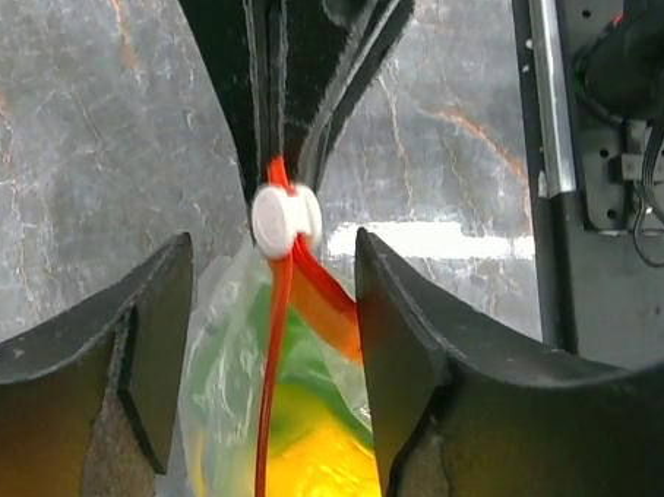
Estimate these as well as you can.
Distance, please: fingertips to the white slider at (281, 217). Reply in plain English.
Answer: Distance from the fingertips to the white slider at (281, 217): 2.7 cm.
